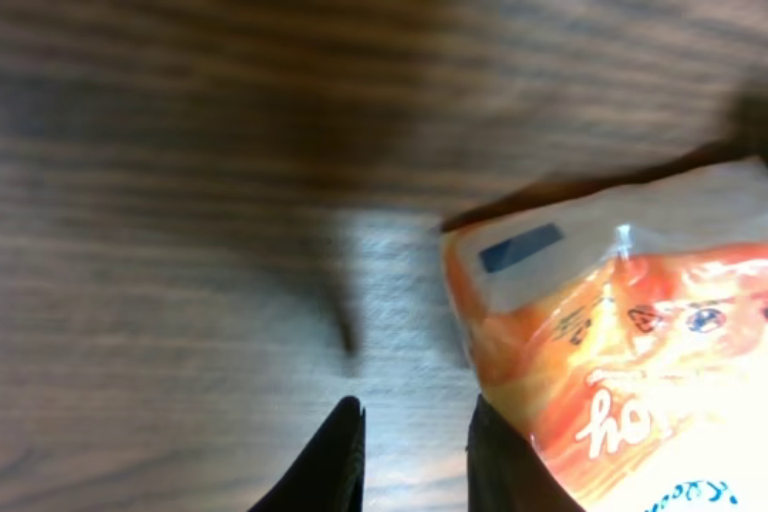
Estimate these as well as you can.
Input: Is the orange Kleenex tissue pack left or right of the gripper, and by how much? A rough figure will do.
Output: Roughly 4 cm to the right.
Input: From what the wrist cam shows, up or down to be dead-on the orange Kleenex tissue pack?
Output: Needs to go up.
